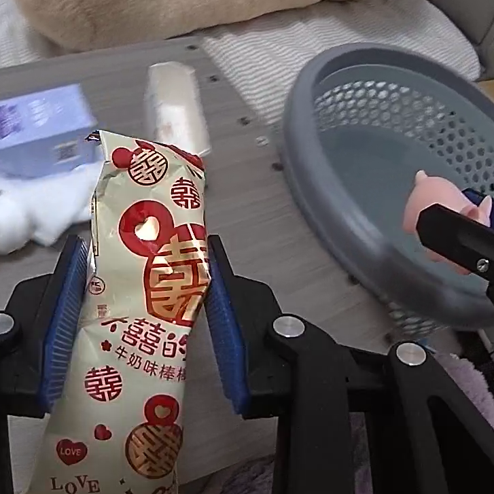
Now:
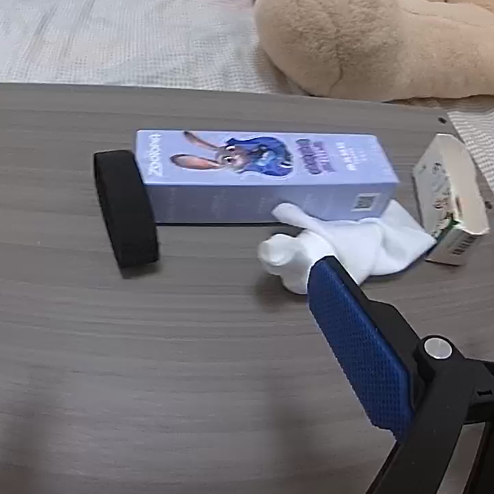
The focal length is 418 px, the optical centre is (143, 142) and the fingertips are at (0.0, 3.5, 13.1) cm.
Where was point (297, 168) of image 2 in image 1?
out of view
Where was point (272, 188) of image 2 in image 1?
out of view
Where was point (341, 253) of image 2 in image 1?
[30, 209]
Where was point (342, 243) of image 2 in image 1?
[31, 198]
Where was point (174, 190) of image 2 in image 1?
out of view
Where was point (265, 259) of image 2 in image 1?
out of view
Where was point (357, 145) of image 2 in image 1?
[54, 99]
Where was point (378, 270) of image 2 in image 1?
[83, 216]
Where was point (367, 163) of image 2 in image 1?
[61, 114]
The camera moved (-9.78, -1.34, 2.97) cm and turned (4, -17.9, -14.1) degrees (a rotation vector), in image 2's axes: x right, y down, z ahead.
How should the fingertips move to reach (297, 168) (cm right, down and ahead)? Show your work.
In image 1: out of view, so can't triangulate
Depth by eye ~ 21.3 cm
Right of the camera ~ 8.3 cm
Down from the camera ~ 1.4 cm
From the fingertips = (right, down, depth) - fingertips = (8.3, 1.4, 21.3) - (0.0, 3.5, 13.1) = (8.3, -2.1, 8.2) cm
Is that point where the fingertips would close? no
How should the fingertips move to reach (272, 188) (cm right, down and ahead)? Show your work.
In image 1: out of view, so can't triangulate
Depth by eye ~ 20.7 cm
Right of the camera ~ 6.6 cm
Down from the camera ~ 2.4 cm
From the fingertips = (right, down, depth) - fingertips = (6.6, 2.4, 20.7) - (0.0, 3.5, 13.1) = (6.6, -1.1, 7.6) cm
Is that point where the fingertips would close? no
